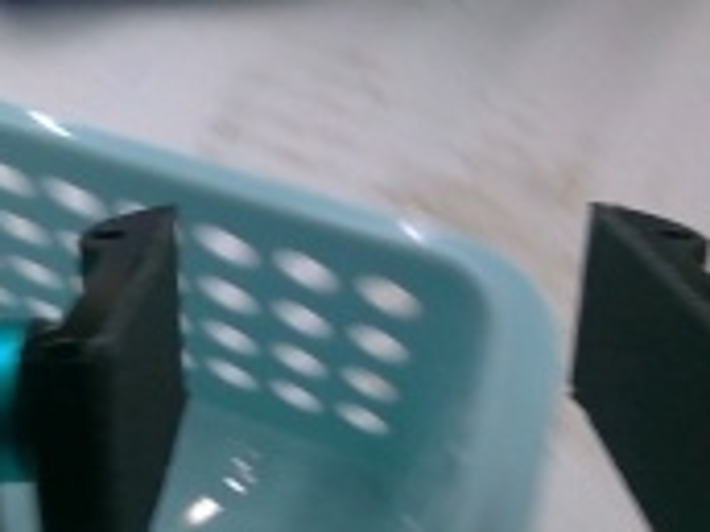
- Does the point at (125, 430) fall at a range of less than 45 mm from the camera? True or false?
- false
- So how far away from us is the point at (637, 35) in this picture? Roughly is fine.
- about 300 mm
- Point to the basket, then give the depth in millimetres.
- (315, 270), 170 mm
